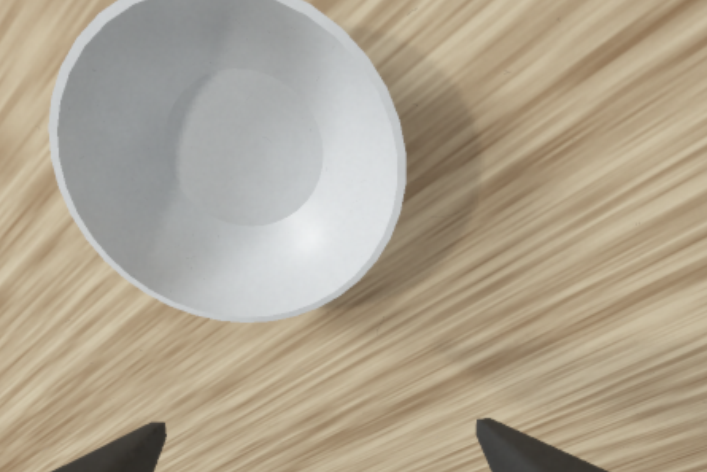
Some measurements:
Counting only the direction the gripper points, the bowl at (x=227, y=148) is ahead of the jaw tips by 8 centimeters.
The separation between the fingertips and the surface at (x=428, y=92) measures 13 centimeters.
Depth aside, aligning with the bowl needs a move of 4 centimeters to the left and 8 centimeters up.
